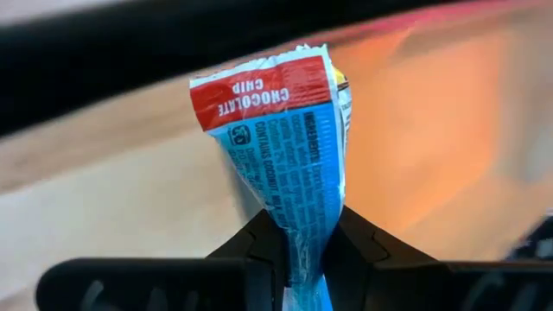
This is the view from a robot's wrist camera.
### What is the direct line distance between the point at (351,237) and the point at (291,124) in m? Reply in plain English.
Roughly 0.032 m in a straight line.

### Estimate the distance between the camera and the point at (528,233). Use m. Reply in plain English.
I'd say 0.461 m.

### Who's closer to the camera, the point at (486,233) or the point at (148,118)? Reply in plain English.
It's the point at (148,118).

### If I drew a straight line from the point at (282,246) to the point at (148,118), how long would it be in m? Reply in plain English.
Close to 0.100 m.

### what depth is the point at (419,123) at
Use m. Reply in plain English.
Around 0.252 m.

### Estimate depth: the point at (351,237). Use m. Reply in plain English.
About 0.069 m.

### How far off is the point at (282,246) from whoever took this picture in m? Reply in plain English.
That's 0.073 m.

